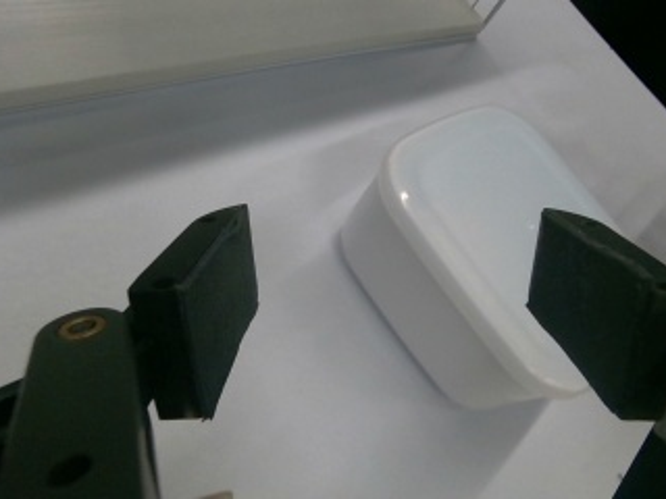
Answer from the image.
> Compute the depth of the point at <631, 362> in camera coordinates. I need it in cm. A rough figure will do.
7 cm
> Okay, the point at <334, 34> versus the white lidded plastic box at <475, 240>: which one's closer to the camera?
the white lidded plastic box at <475, 240>
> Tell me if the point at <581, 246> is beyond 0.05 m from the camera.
yes
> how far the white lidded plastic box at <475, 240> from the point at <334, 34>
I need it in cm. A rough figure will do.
18 cm
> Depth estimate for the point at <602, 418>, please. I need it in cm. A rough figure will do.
24 cm
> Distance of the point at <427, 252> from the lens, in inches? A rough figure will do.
7 in
